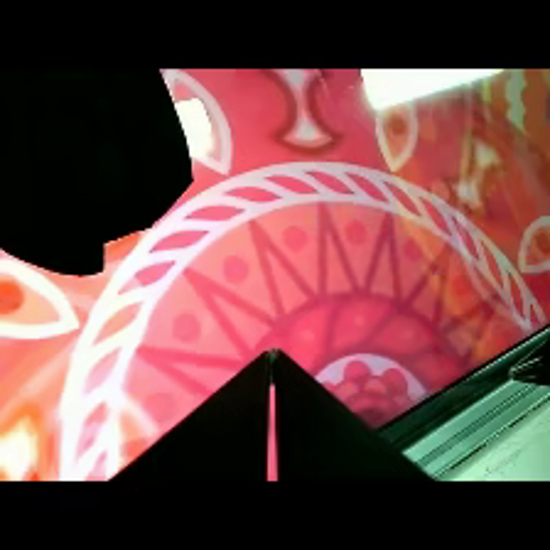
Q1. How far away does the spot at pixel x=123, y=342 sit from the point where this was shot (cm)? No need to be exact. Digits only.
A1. 42

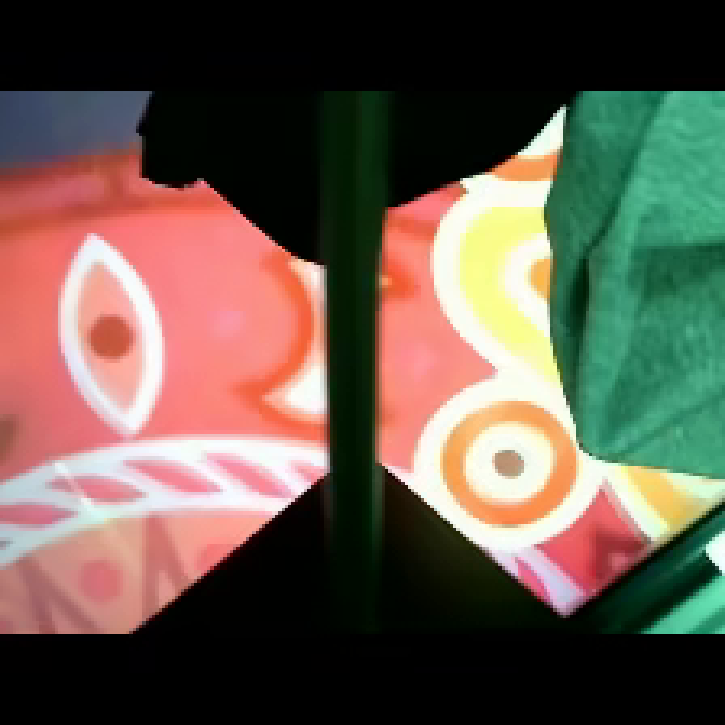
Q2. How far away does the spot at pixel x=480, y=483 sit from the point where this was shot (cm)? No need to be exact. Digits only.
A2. 38

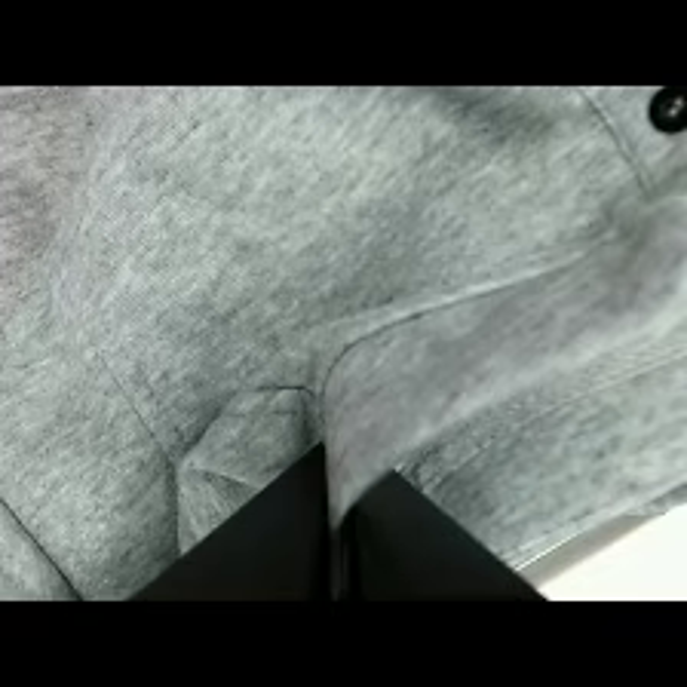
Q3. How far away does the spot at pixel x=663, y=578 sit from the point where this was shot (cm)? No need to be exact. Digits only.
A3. 32

